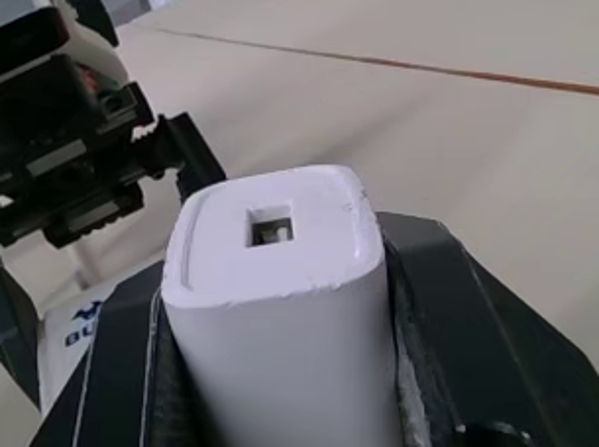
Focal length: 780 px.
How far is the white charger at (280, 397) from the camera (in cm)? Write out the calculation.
Actual size ≈ 1.9 cm
Opposite edges: (207, 409), (396, 380)
Size in pixels = sqrt((396 - 207)^2 + (409 - 380)^2) = 191 px
Distance from the camera = focal length * actual size / size in pixels = 780 * 1.9 / 191 = 7.8 cm
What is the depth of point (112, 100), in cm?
23.9
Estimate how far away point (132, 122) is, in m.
0.241
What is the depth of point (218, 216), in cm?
8.3
